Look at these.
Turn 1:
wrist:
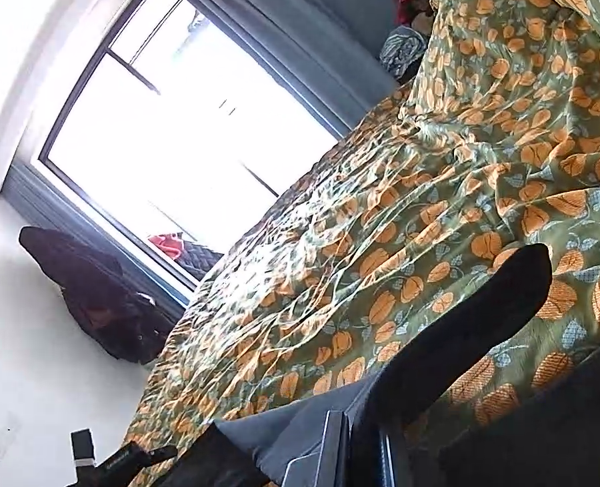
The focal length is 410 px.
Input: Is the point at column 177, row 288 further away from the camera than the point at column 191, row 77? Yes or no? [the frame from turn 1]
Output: yes
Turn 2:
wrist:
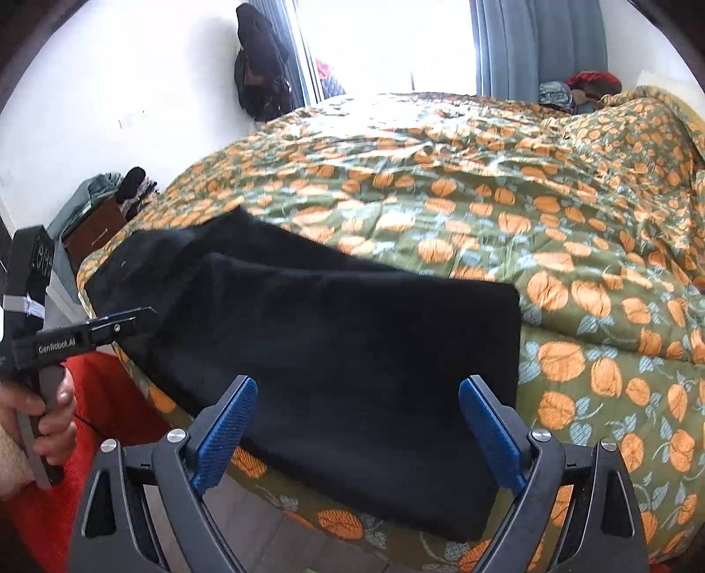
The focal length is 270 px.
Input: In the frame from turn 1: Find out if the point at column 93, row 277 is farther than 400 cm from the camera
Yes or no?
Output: no
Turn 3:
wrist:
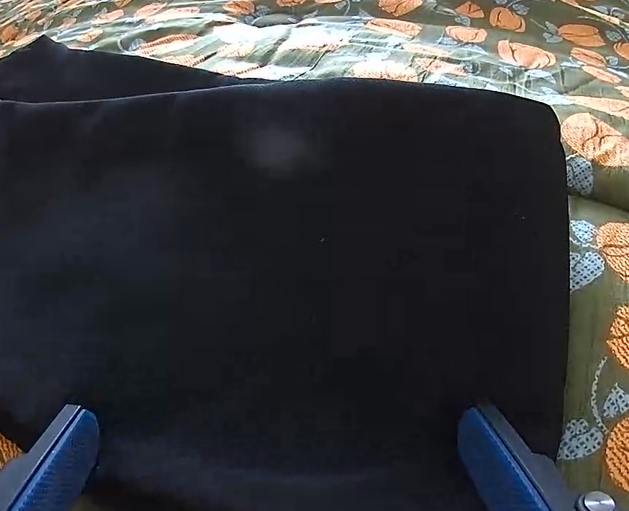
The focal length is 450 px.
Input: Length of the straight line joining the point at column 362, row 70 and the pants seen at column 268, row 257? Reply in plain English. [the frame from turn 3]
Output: Estimated: 14 cm.
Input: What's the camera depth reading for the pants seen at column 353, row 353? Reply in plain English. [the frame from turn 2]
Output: 17 cm.
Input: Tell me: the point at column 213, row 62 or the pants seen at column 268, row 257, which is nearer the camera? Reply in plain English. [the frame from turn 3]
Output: the pants seen at column 268, row 257
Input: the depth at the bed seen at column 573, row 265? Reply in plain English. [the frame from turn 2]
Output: Maybe 21 cm.
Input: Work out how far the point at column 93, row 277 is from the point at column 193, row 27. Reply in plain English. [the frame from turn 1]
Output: ~175 cm
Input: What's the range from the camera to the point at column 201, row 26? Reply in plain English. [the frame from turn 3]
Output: Depth: 32 cm.
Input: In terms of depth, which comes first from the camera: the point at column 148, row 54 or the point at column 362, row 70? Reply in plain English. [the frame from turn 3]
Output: Pretty sure it's the point at column 362, row 70.
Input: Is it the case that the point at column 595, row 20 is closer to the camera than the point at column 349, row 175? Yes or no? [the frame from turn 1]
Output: yes
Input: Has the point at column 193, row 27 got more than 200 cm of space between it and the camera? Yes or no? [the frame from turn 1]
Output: yes
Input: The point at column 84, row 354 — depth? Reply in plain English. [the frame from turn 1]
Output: Maybe 240 cm.
